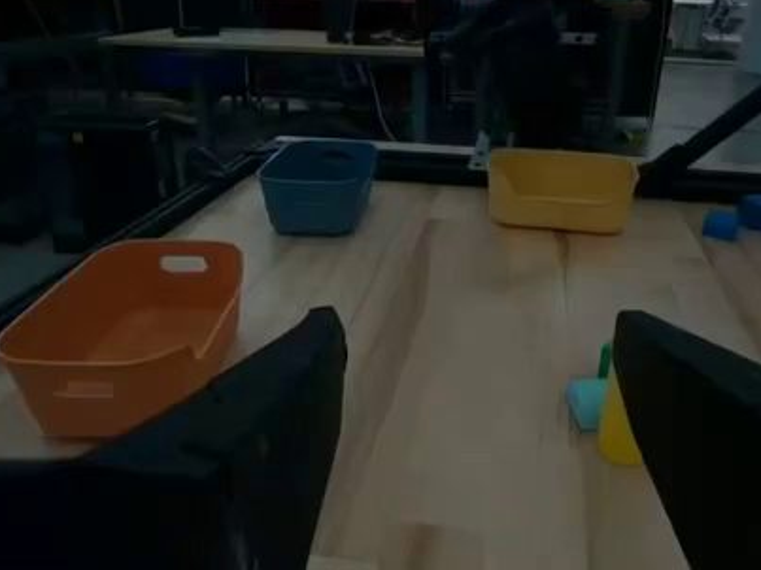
**Keeping the gripper fixed, which way in the image must the yellow cylinder at (616, 444) be moved to line up with it: left or right?**
left

**Which way do you shift the gripper sideways to widen the gap between it and the orange bin at (121, 340)?**
right

**The yellow cylinder at (616, 444) won't move. To reach it, does the orange bin at (121, 340) go up or down in the image?**
down

